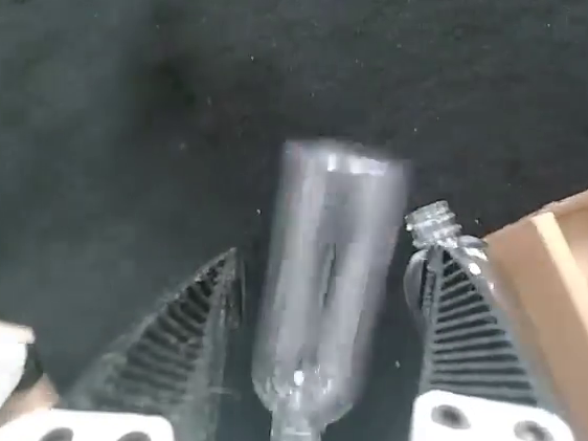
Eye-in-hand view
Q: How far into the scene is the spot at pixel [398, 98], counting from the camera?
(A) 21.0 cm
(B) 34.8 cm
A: A
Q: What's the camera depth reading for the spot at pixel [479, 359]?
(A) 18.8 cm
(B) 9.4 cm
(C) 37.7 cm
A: B
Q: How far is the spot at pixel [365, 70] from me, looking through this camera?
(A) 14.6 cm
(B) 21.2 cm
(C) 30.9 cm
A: B
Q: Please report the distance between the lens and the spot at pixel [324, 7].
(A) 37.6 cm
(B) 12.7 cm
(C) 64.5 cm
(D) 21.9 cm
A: D
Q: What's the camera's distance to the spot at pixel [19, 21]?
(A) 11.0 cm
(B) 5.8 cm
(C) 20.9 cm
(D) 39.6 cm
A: C
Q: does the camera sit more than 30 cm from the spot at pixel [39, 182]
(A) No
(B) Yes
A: A
